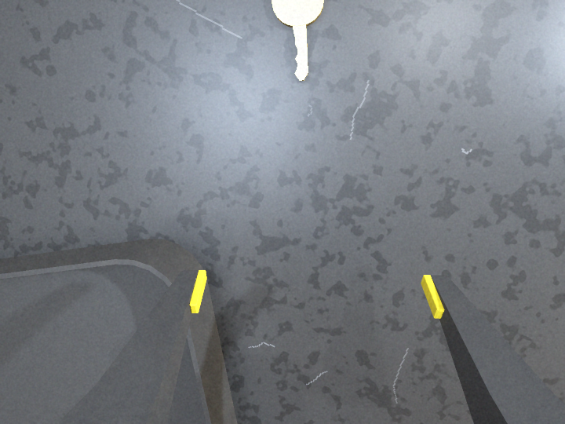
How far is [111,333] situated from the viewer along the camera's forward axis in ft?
0.674

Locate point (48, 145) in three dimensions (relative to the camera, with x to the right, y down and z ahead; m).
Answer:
(-0.118, -0.033, 0.190)

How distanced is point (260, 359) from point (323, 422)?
50 mm

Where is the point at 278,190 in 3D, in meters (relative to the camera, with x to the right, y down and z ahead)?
(-0.002, -0.010, 0.183)

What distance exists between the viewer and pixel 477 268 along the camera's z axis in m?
0.181

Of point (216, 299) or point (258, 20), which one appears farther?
point (216, 299)

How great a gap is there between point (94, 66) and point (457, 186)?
17.9 centimetres

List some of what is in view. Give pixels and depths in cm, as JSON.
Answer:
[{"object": "key", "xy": [299, 21], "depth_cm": 16.3}]

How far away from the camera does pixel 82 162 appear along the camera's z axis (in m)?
0.190

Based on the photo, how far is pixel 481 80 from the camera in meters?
0.164

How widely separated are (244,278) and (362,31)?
0.422ft

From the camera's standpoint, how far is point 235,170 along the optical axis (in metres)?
0.183

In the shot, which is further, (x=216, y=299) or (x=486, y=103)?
(x=216, y=299)

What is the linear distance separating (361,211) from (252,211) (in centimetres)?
5.3

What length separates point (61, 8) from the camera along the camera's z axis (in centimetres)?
17.6

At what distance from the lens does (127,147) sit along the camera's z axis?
186 mm

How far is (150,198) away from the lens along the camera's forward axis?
0.190 meters
